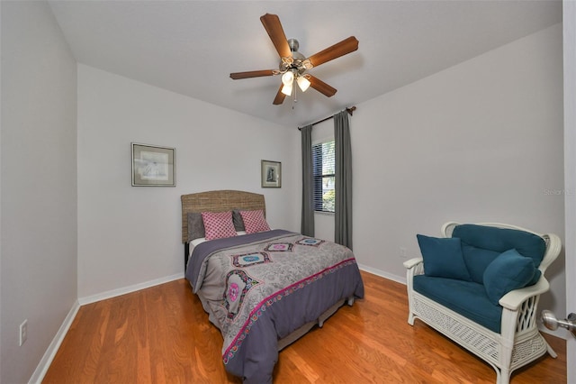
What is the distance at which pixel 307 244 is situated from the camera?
2307 millimetres

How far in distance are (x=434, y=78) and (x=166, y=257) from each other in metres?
4.16

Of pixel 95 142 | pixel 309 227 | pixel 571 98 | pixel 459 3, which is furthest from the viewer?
pixel 309 227

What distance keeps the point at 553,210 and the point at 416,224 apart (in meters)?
1.12

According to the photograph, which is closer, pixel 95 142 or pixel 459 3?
pixel 459 3

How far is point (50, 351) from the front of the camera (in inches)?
59.8

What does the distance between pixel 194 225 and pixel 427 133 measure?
10.8 feet

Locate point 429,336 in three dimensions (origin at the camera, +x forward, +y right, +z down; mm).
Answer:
(1743, 1227, 1250)

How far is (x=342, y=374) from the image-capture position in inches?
54.9

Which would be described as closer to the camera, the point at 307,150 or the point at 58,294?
the point at 58,294

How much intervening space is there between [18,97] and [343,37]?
2.41 metres

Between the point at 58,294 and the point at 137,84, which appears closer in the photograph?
the point at 58,294

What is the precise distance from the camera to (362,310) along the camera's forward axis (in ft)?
6.99

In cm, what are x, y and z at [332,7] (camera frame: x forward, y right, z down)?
(158, 35, -144)

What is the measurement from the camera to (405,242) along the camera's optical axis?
2738 millimetres

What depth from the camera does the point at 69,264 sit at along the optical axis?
6.52ft

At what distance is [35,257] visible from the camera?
1382mm

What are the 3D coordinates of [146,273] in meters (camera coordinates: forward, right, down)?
(2.64, -1.86, 1.07)

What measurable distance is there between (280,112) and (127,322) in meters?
3.43

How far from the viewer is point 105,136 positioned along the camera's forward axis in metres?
2.38

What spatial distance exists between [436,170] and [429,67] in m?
1.20

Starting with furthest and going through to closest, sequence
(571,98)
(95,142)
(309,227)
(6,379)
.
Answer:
(309,227) > (95,142) > (6,379) > (571,98)

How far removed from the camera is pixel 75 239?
7.02ft
